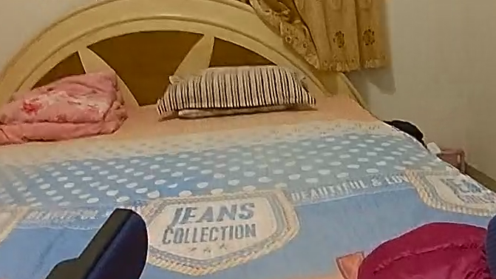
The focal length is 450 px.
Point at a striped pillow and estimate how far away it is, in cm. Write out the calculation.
Pixel: (245, 89)
Edges: (163, 95), (303, 84)
Size in pixels = sqrt((303 - 163)^2 + (95 - 84)^2) = 140 px
True size: about 58.4 cm
Distance = focal length * true size / size in pixels = 450 * 58.4 / 140 = 187.7 cm
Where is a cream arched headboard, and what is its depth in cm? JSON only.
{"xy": [151, 35], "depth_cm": 203.8}
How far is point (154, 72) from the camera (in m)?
2.059
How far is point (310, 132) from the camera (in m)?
1.513
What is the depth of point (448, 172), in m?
1.080
